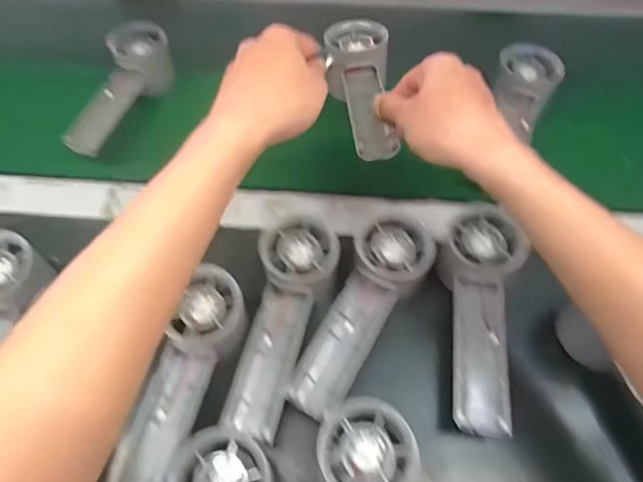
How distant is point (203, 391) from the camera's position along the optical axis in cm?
32.3

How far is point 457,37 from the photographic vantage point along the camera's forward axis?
0.798m

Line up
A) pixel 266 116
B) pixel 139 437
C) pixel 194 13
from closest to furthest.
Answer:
1. pixel 266 116
2. pixel 139 437
3. pixel 194 13

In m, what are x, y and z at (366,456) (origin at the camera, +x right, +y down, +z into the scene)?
(0.027, 0.131, 0.291)

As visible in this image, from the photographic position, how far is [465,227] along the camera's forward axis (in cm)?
36.5

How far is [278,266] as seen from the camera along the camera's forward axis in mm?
350

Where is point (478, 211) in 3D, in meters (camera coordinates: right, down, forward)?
(0.122, -0.023, 0.367)

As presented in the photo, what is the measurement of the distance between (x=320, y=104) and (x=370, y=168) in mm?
148

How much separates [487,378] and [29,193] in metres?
0.426

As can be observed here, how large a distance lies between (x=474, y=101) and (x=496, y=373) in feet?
0.603

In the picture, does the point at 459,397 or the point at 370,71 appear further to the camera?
the point at 370,71

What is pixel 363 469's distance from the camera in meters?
0.288

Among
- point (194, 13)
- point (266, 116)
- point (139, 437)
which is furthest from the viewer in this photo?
point (194, 13)

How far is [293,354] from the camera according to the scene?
13.22 inches

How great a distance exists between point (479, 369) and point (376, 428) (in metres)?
0.089

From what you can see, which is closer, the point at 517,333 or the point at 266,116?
the point at 266,116

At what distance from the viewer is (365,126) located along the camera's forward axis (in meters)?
0.376

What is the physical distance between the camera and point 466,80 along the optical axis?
1.025 ft

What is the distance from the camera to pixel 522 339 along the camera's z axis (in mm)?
420

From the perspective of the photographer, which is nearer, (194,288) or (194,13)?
(194,288)

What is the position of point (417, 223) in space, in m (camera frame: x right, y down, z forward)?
(0.073, -0.014, 0.358)

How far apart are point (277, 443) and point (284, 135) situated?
221 millimetres

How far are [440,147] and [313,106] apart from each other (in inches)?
3.37
